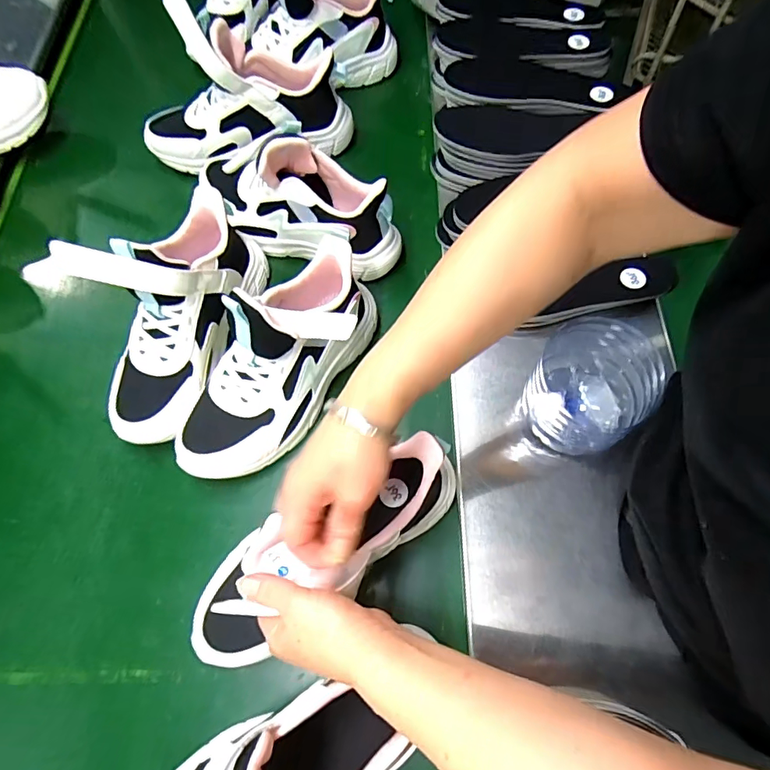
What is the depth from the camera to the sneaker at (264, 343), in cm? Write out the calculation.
Edge pixels: (346, 241), (187, 474)
Actual span across the view ≈ 26.4 cm
Span in pixels = sqrt((346 - 187)^2 + (474 - 241)^2) = 282 px
Focal length ≈ 470 px
Distance = focal length * actual span / span in pixels = 470 * 26.4 / 282 = 44.0 cm
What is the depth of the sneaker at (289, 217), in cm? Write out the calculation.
Edge pixels: (206, 167), (399, 260)
Actual span across the view ≈ 23.4 cm
Span in pixels = sqrt((399 - 206)^2 + (260 - 167)^2) = 214 px
Distance = focal length * actual span / span in pixels = 470 * 23.4 / 214 = 51.4 cm
